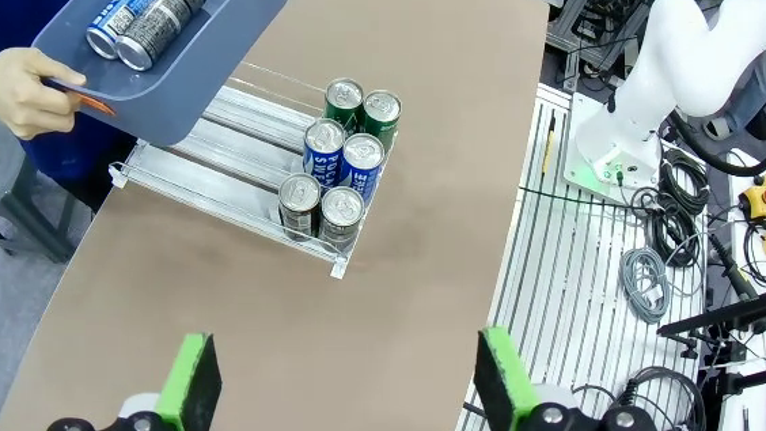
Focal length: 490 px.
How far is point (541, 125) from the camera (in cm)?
100.4
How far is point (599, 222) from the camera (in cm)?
91.5
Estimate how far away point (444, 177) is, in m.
0.763
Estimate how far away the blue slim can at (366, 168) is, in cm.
62.5
